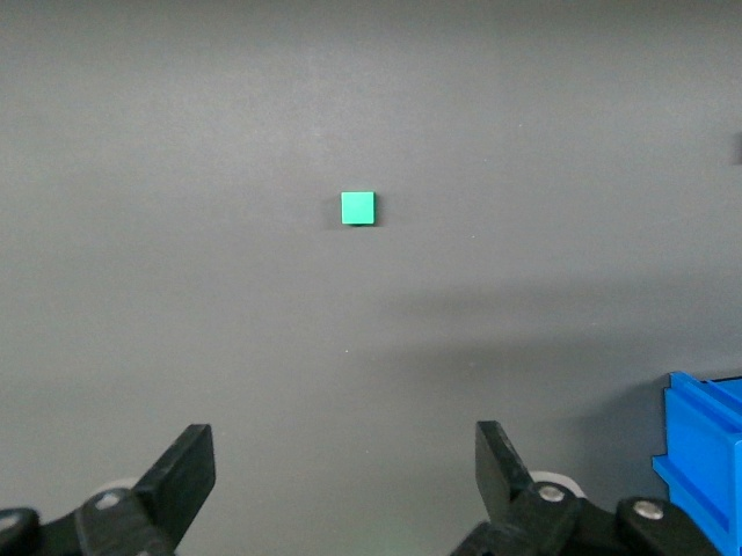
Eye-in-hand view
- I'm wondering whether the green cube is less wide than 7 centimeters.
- Yes
